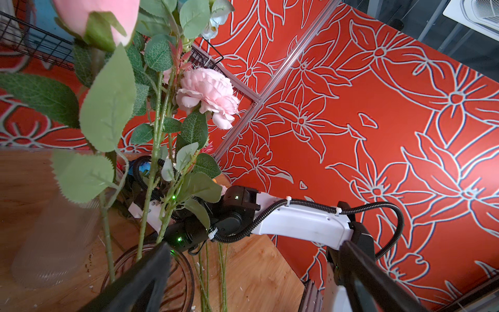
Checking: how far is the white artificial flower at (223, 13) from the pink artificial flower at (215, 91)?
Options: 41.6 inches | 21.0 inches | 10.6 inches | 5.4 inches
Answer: 5.4 inches
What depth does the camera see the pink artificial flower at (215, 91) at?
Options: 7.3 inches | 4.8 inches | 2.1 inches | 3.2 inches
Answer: 7.3 inches
